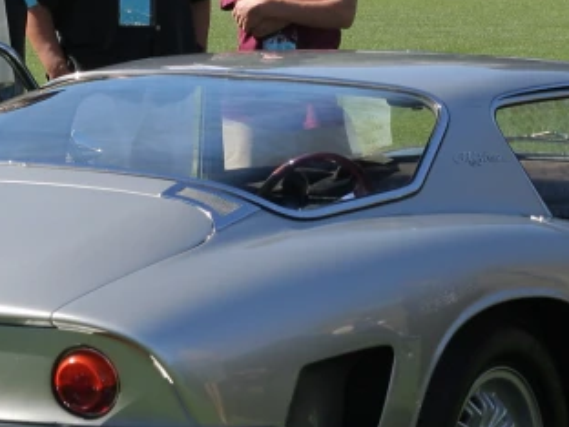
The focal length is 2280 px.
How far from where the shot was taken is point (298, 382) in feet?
13.4

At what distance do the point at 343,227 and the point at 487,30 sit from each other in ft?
57.4

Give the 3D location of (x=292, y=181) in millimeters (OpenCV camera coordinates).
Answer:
(17, -66, 4710)

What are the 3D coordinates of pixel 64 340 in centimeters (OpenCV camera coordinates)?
(-39, 22, 400)

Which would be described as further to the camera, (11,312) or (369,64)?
(369,64)

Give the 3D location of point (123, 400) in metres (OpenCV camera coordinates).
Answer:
(-0.28, 0.33, 3.98)

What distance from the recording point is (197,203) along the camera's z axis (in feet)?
14.7

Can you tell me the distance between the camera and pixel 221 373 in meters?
3.98

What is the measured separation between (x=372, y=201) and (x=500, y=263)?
0.30m

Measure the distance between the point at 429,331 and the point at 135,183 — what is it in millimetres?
711

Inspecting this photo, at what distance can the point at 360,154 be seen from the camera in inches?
191

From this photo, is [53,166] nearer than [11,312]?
No

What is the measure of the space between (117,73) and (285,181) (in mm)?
741

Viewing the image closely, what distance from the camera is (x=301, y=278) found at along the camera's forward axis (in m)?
4.21

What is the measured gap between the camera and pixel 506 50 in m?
19.8

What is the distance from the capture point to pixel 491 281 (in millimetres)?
4498

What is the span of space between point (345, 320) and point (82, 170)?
83 centimetres

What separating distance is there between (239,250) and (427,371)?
1.38 feet

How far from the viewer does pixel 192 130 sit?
4.90 m

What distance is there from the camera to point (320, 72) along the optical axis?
516 centimetres
